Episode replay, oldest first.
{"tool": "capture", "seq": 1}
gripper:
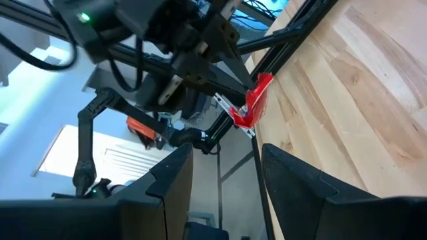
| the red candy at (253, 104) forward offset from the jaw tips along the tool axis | 0.08 m |
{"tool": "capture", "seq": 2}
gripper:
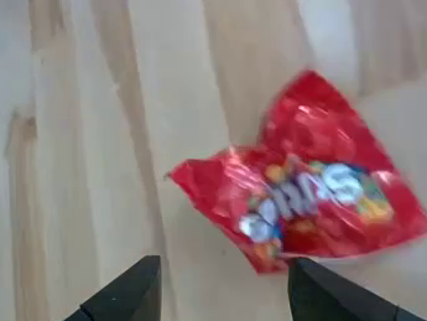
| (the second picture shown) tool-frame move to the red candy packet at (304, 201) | right by 0.03 m, up by 0.01 m, forward by 0.03 m |
